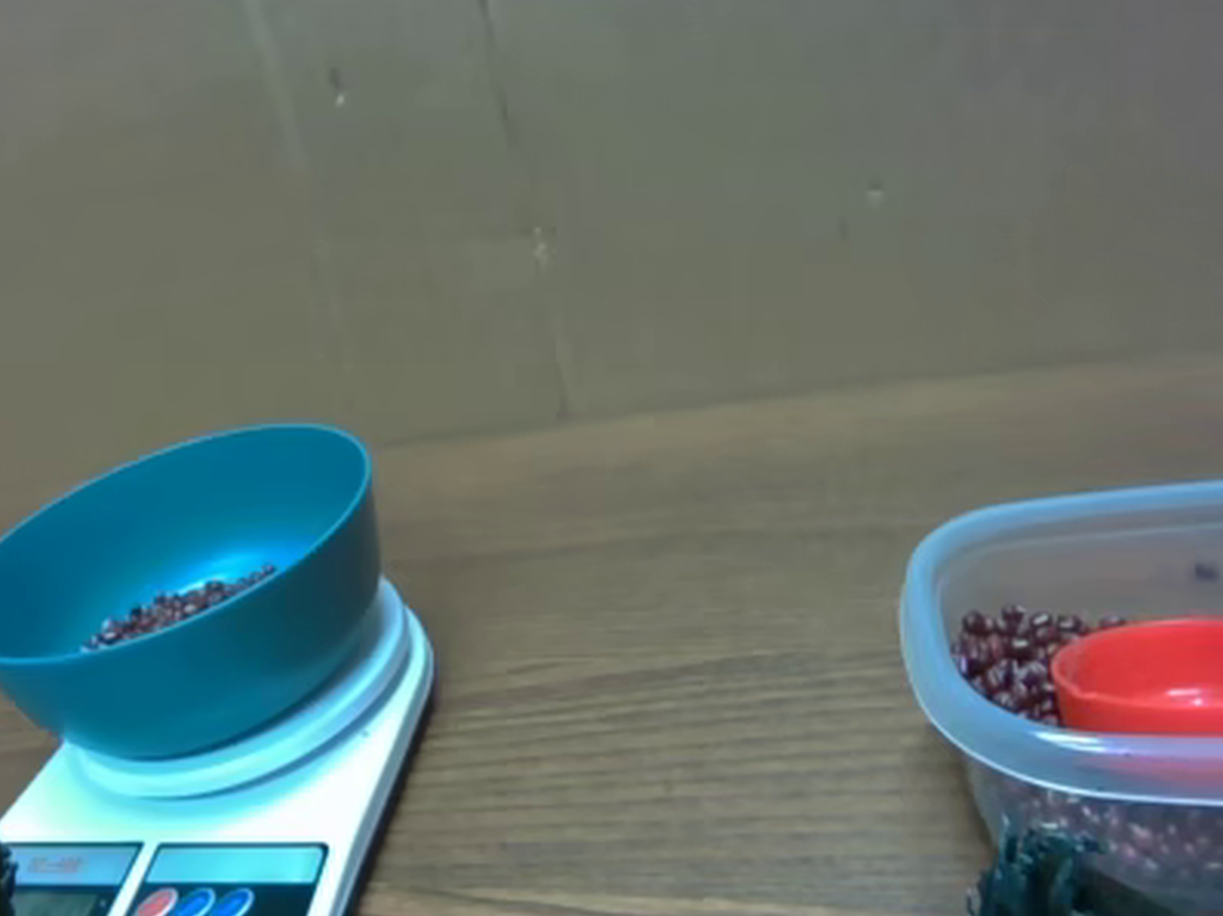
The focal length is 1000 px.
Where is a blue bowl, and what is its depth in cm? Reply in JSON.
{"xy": [244, 502], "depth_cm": 46.4}
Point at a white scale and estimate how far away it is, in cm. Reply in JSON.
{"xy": [188, 859], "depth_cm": 34.1}
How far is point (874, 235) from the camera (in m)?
0.55
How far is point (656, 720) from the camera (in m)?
0.38
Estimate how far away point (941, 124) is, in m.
0.52
